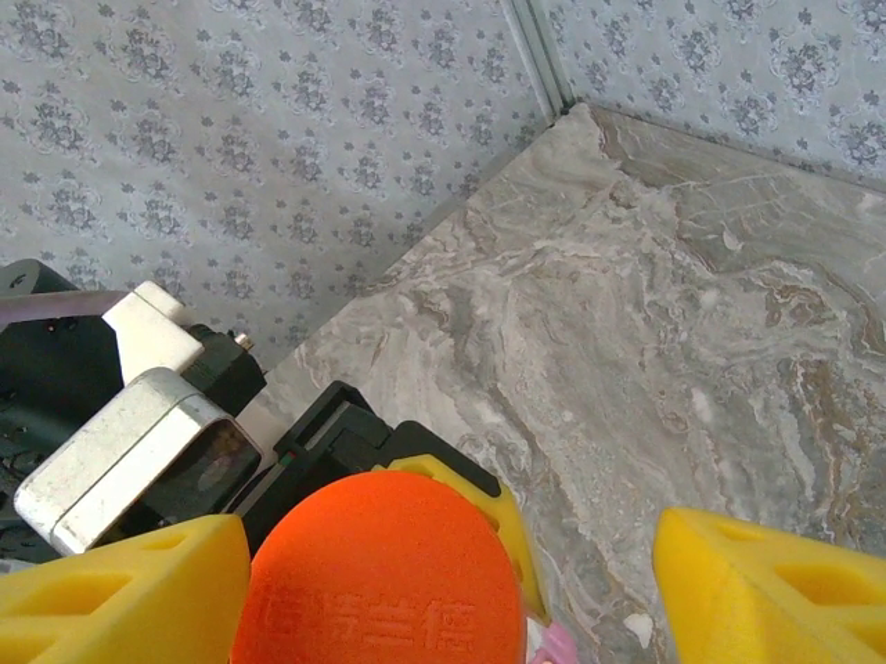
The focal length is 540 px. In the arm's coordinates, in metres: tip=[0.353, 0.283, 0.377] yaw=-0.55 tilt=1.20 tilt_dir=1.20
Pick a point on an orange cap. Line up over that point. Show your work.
Orange cap: pixel (385, 570)
Going straight down, the gripper lands at: (451, 537)
Error right in the picture ~ -0.011 m
Error up in the picture ~ -0.005 m
Picture right, in the arm's axes = (cos(yaw), sin(yaw)) = (cos(-0.55), sin(-0.55)) = (0.853, -0.523)
Picture up, in the arm's axes = (-sin(yaw), cos(yaw)) = (0.523, 0.853)
Move = error right * picture right + error up * picture up = -0.011 * (0.853, -0.523) + (-0.005) * (0.523, 0.853) = (-0.012, 0.001) m
Target = tip + move = (0.353, 0.283) + (-0.012, 0.001) = (0.341, 0.284) m
Length of the move = sqrt((-0.012)**2 + 0.001**2) = 0.012 m
Lined up already (within 0.02 m)? 0.012 < 0.02, so yes
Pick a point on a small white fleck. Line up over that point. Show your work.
Small white fleck: pixel (638, 623)
Going straight down, the gripper lands at: (451, 537)
Error right in the picture ~ -0.018 m, after correcting for the viewing angle (in raw pixels, the point is right of the landing spot)
Error up in the picture ~ 0.060 m, after correcting for the viewing angle (in raw pixels, the point is below the landing spot)
Picture right, in the arm's axes = (cos(yaw), sin(yaw)) = (cos(-0.55), sin(-0.55)) = (0.853, -0.523)
Picture up, in the arm's axes = (-sin(yaw), cos(yaw)) = (0.523, 0.853)
Move = error right * picture right + error up * picture up = -0.018 * (0.853, -0.523) + 0.060 * (0.523, 0.853) = (0.016, 0.061) m
Target = tip + move = (0.353, 0.283) + (0.016, 0.061) = (0.369, 0.344) m
Length of the move = sqrt(0.016**2 + 0.061**2) = 0.063 m
Lined up already (within 0.02 m)? 0.063 >= 0.02, so no
